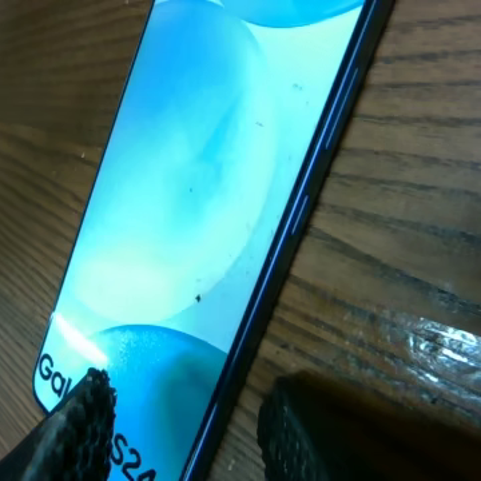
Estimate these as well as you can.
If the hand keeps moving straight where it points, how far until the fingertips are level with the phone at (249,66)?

roughly 4.7 cm

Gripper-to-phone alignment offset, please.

right 1.3 cm / up 6.5 cm

